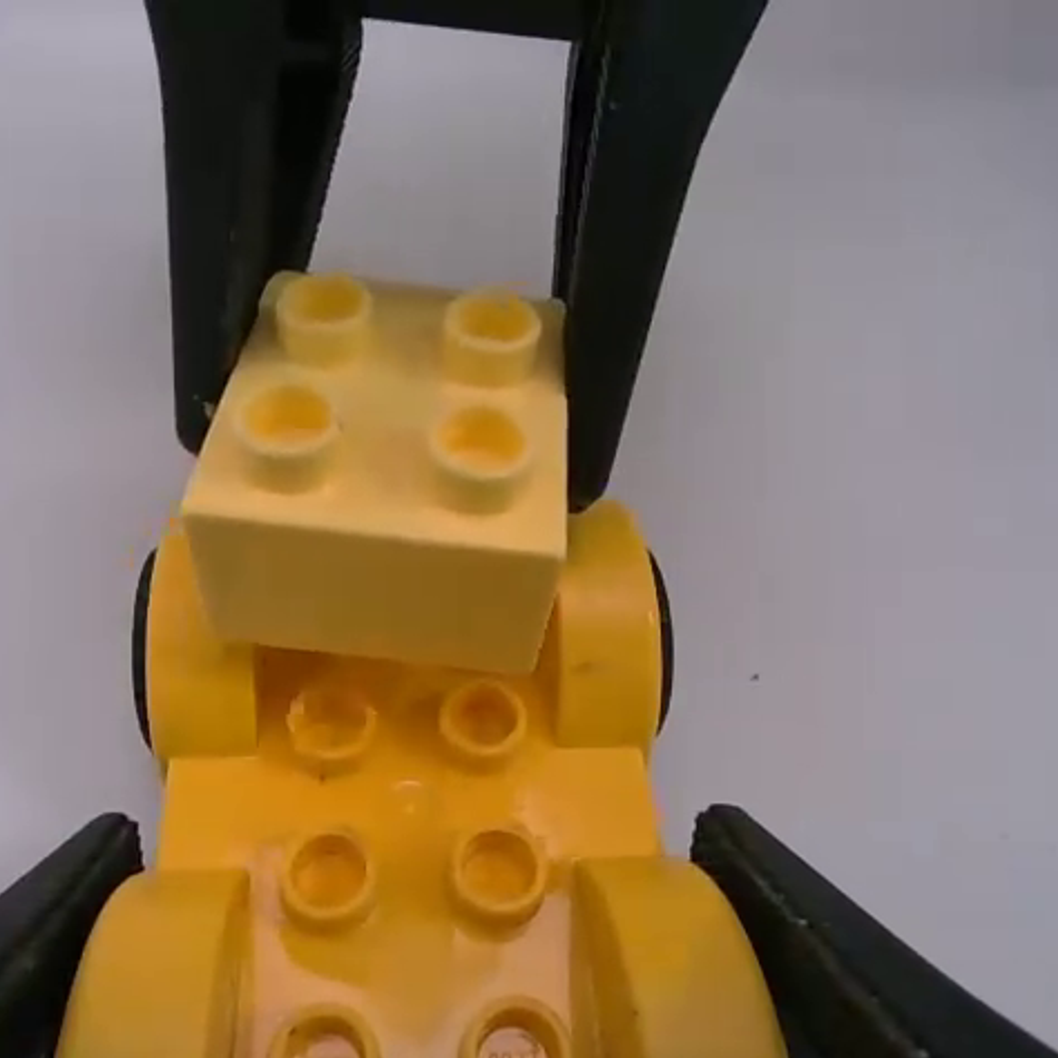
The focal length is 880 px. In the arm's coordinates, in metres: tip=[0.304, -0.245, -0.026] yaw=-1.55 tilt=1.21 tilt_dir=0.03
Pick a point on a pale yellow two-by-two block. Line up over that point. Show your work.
Pale yellow two-by-two block: at (378, 463)
Spot straight below the gripper: (425, 860)
Error right in the picture: about -0.003 m
Error up in the picture: about 0.019 m
Picture right, in the arm's axes = (cos(yaw), sin(yaw)) = (cos(-1.55), sin(-1.55)) = (0.021, -1.000)
Picture up, in the arm's axes = (-sin(yaw), cos(yaw)) = (1.000, 0.021)
Move = error right * picture right + error up * picture up = -0.003 * (0.021, -1.000) + 0.019 * (1.000, 0.021) = (0.019, 0.003) m
Target = tip + move = (0.304, -0.245) + (0.019, 0.003) = (0.323, -0.242) m
Distance to move = sqrt(0.019^2 + 0.003^2) = 0.019 m
Lined up before the move (within 0.02 m)? 0.019 < 0.02, so yes
